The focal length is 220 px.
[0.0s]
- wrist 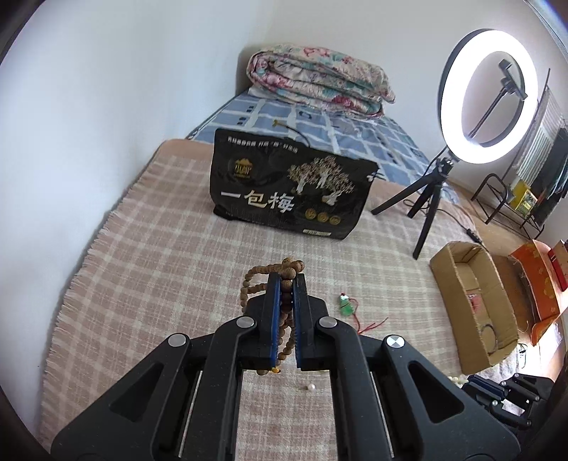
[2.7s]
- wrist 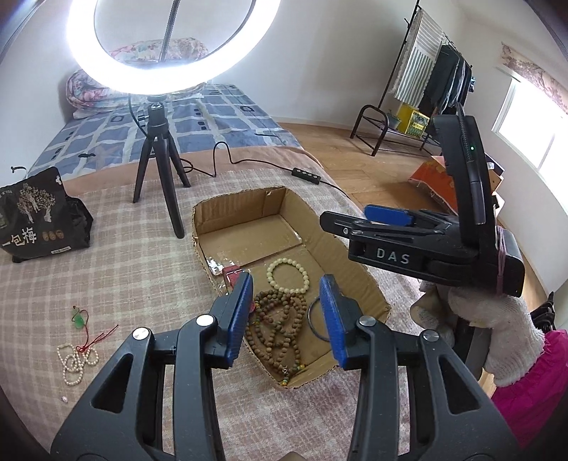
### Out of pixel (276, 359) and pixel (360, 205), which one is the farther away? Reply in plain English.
Looking at pixel (276, 359) and pixel (360, 205), the one further back is pixel (360, 205).

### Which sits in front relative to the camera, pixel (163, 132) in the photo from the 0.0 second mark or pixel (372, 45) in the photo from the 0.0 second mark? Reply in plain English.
Comparing pixel (163, 132) in the photo from the 0.0 second mark with pixel (372, 45) in the photo from the 0.0 second mark, the nearer to the camera is pixel (163, 132) in the photo from the 0.0 second mark.

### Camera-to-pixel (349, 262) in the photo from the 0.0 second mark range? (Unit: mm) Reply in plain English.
The estimated depth of pixel (349, 262) in the photo from the 0.0 second mark from the camera is 343 millimetres.

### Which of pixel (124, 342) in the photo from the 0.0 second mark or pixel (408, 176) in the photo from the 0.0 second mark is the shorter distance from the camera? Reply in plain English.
From the camera's viewpoint, the closer of pixel (124, 342) in the photo from the 0.0 second mark and pixel (408, 176) in the photo from the 0.0 second mark is pixel (124, 342) in the photo from the 0.0 second mark.

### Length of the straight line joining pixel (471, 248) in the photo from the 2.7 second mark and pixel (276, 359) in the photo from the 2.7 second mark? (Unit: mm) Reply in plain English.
The distance of pixel (471, 248) in the photo from the 2.7 second mark from pixel (276, 359) in the photo from the 2.7 second mark is about 220 millimetres.

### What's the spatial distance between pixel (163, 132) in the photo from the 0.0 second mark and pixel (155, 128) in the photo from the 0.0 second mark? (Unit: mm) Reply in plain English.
distance from pixel (163, 132) in the photo from the 0.0 second mark to pixel (155, 128) in the photo from the 0.0 second mark is roughly 42 millimetres

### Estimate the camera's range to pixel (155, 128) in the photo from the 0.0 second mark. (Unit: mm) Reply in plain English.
Seen from the camera, pixel (155, 128) in the photo from the 0.0 second mark lies at a depth of 400 millimetres.

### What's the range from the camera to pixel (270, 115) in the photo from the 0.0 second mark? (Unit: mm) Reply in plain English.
As far as I can tell, pixel (270, 115) in the photo from the 0.0 second mark is 777 millimetres from the camera.

